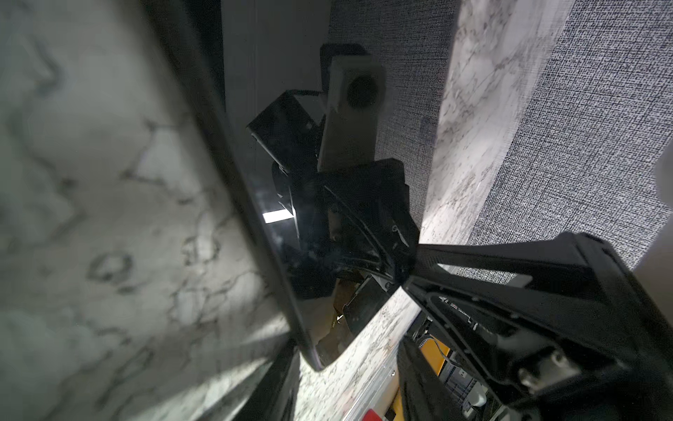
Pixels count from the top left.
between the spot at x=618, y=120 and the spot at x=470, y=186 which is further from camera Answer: The spot at x=618, y=120
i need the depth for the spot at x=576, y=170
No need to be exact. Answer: 0.50 m
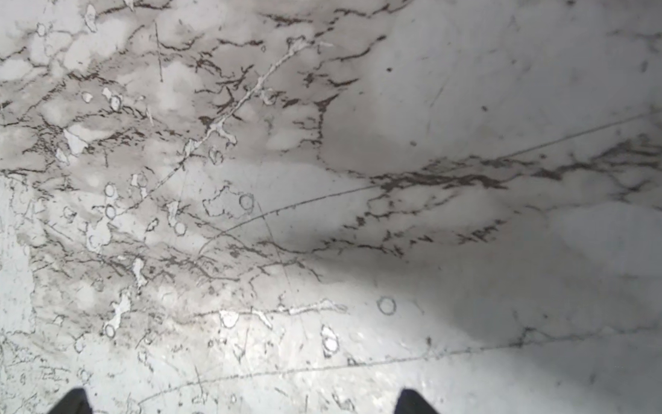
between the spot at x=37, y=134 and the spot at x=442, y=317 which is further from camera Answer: The spot at x=37, y=134
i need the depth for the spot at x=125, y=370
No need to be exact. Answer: 0.16 m
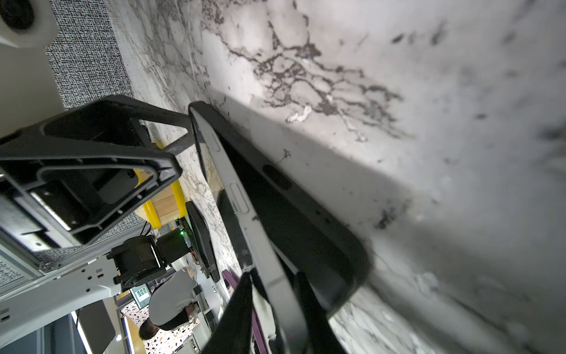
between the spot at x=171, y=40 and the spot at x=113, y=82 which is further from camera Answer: The spot at x=113, y=82
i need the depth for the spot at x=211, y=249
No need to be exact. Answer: 0.34 m
